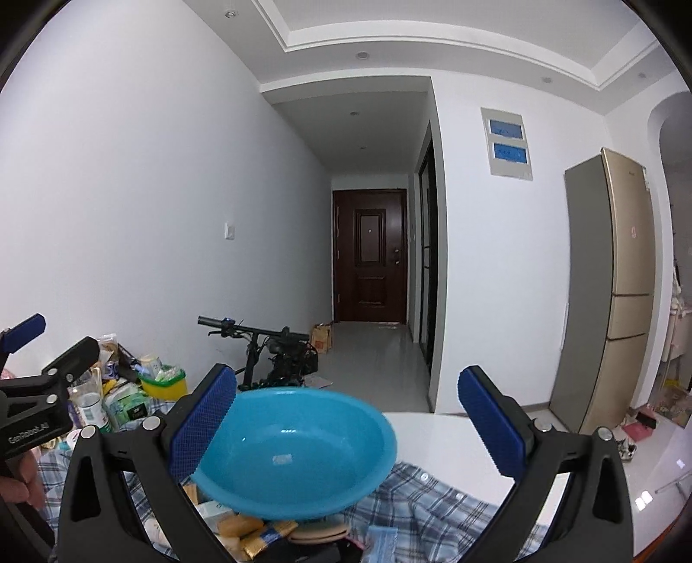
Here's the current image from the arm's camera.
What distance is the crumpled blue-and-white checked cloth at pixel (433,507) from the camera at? ~0.29 m
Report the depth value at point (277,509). ~0.22 m
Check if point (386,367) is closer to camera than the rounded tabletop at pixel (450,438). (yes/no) No
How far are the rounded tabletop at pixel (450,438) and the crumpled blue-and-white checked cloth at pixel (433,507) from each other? ~0.21 m
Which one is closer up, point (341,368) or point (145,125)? Point (145,125)
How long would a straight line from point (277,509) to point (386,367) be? ~2.54 m
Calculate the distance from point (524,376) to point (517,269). ~0.76 m
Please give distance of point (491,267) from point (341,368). ~1.78 m
